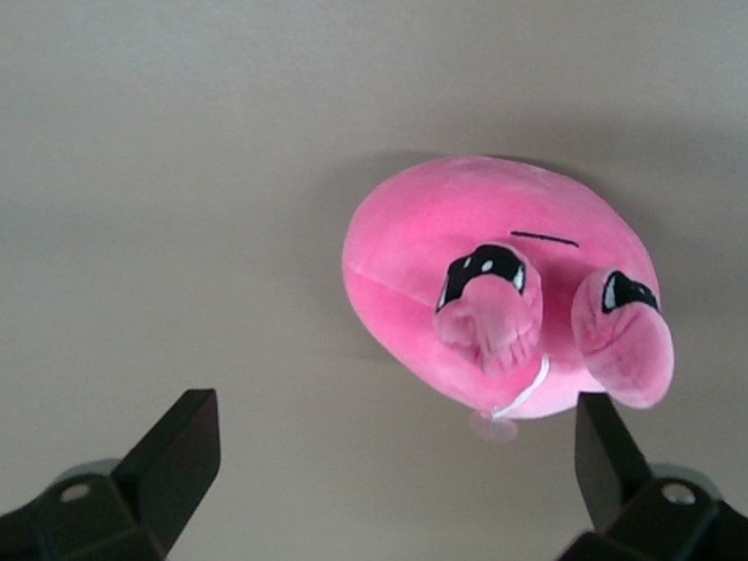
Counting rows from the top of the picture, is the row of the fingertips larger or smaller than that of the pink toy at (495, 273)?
The row number is larger for the fingertips.
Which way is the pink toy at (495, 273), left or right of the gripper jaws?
I'm going with right.
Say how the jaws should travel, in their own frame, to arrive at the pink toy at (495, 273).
Move the gripper 36 mm to the right, 22 mm up and 96 mm forward.
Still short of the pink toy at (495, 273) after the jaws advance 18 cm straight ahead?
Nope.
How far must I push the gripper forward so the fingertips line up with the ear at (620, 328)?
92 mm in the pointing direction.
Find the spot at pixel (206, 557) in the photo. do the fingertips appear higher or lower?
The fingertips are higher in the photo.
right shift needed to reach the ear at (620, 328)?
Yep.
